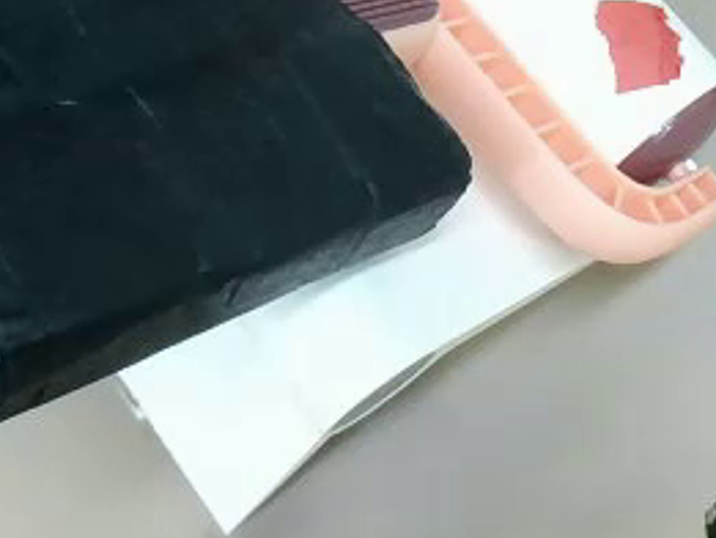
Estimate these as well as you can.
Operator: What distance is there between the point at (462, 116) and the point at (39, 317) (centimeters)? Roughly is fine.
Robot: Just about 11 cm.
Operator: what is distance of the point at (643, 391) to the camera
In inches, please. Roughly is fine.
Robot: The depth is 9 in.
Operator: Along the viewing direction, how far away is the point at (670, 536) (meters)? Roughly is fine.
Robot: It's 0.22 m away.
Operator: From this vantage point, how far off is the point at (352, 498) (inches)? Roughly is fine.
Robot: Somewhere near 9 in.
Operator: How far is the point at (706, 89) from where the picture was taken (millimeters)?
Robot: About 184 mm.
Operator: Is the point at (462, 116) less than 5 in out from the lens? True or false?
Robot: False.
